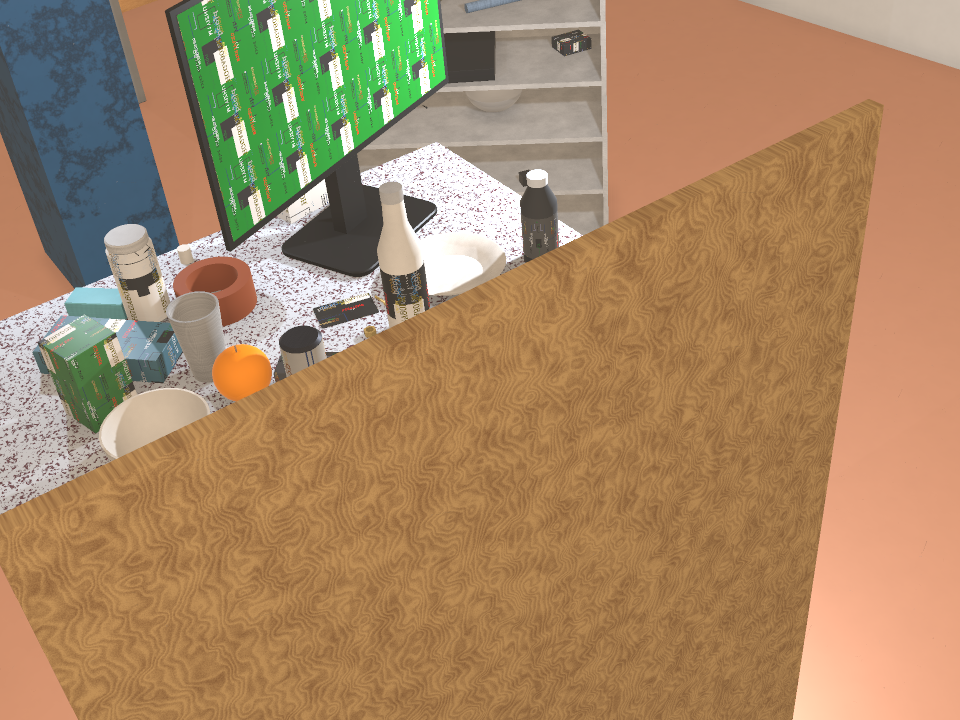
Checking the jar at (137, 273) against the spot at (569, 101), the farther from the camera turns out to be the spot at (569, 101).
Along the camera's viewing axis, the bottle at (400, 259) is 5.1 feet out.
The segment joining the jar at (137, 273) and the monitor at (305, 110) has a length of 1.1 feet.
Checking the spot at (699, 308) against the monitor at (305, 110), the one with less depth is the spot at (699, 308).
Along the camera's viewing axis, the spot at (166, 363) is 5.3 feet out.
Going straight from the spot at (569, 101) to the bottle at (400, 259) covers 6.1 feet.
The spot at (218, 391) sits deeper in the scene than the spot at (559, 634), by 0.7 feet.
